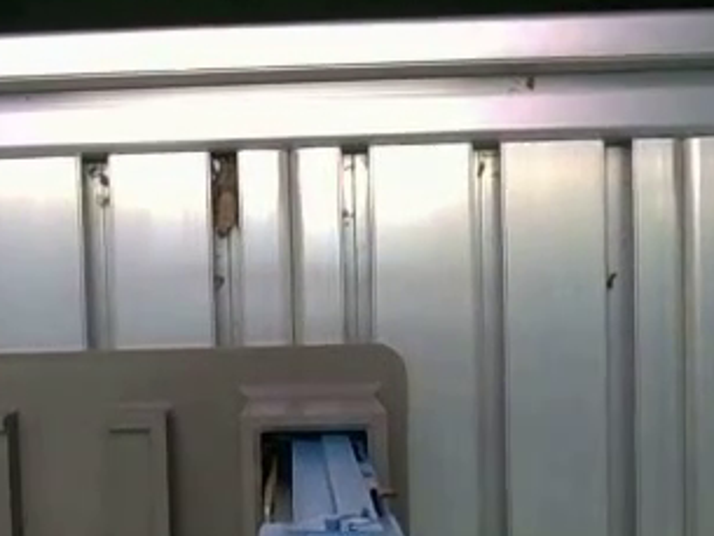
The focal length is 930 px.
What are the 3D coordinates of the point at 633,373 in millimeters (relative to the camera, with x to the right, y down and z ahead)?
(84, 33, 292)

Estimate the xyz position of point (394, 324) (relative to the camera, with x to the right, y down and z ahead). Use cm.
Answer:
(1.1, 1.7, 28.8)

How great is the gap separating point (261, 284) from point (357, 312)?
0.031m

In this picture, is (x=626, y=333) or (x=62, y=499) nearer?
(x=62, y=499)

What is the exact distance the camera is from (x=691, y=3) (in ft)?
3.715

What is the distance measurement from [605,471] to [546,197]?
0.283 ft

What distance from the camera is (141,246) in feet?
0.931

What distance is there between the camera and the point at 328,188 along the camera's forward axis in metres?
0.287

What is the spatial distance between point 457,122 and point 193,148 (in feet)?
0.267

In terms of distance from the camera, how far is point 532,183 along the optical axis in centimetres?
29.0

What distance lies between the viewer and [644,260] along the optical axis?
0.292 m

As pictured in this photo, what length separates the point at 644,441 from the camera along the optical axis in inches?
11.50

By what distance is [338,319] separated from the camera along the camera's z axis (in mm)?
287

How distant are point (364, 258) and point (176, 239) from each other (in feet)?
0.191

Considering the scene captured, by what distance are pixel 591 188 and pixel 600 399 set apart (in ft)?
0.212

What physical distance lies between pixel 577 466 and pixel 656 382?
36mm

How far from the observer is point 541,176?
291 mm

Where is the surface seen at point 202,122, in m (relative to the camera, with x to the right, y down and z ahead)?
(-0.048, -0.044, 0.285)

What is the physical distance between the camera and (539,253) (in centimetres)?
29.0

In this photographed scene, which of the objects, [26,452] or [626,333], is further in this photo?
[626,333]
